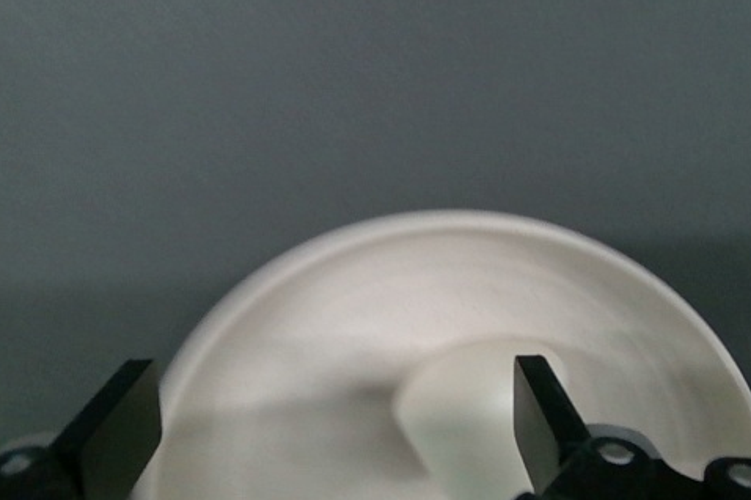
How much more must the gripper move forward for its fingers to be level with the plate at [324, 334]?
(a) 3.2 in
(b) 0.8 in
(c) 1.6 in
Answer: (c)
